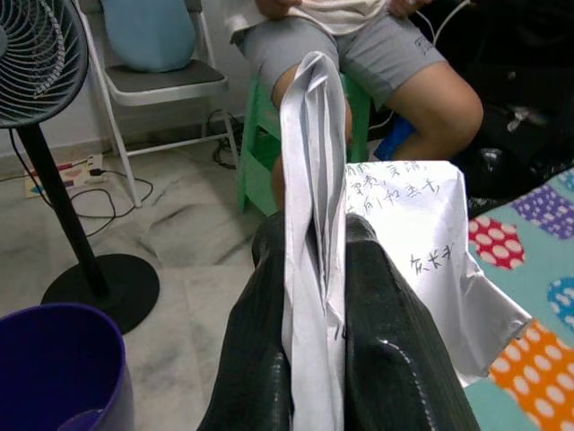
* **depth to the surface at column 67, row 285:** 1.026 m
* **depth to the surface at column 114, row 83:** 1.186 m
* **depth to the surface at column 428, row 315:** 0.063 m
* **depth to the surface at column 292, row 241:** 0.061 m
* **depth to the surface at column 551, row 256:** 0.583 m
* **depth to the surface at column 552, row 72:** 0.979 m
